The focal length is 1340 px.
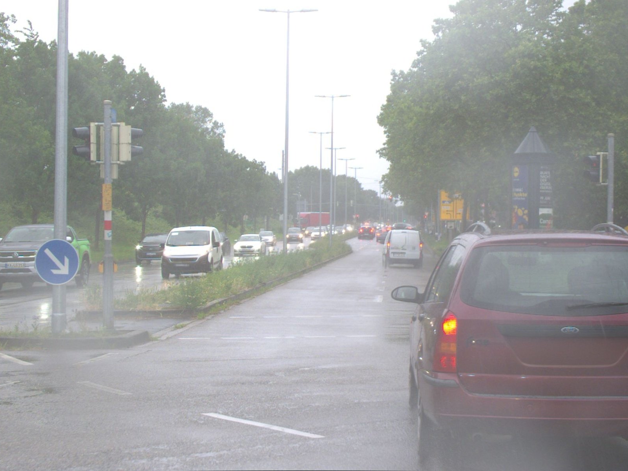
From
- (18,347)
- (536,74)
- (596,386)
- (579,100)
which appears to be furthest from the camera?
(579,100)

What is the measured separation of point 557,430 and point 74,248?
11191mm

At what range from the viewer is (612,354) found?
7241 mm

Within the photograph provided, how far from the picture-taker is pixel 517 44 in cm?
5639

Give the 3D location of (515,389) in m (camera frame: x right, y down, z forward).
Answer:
(1.09, 0.83, 7.29)

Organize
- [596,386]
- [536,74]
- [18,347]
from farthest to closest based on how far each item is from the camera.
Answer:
1. [536,74]
2. [18,347]
3. [596,386]

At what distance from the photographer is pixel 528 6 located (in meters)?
55.2

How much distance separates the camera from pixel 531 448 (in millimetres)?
7330

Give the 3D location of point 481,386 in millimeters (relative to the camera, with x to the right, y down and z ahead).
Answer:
(911, 815, 7351)

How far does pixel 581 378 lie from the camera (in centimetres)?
728

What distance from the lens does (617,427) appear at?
7.19 m

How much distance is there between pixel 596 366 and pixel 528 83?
4786 centimetres

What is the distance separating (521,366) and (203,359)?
8.42 m

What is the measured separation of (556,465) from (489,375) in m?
0.59

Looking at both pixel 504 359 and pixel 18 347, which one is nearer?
pixel 504 359

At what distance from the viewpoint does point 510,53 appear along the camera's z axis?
55.3 m

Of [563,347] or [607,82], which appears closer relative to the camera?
[563,347]

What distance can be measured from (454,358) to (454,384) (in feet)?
0.46

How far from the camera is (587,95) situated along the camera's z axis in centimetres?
5332

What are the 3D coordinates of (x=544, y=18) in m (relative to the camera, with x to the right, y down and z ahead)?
(9.47, -8.87, 55.35)

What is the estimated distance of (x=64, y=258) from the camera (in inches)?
688

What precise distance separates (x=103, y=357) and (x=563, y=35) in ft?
143

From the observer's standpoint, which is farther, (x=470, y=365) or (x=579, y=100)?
(x=579, y=100)
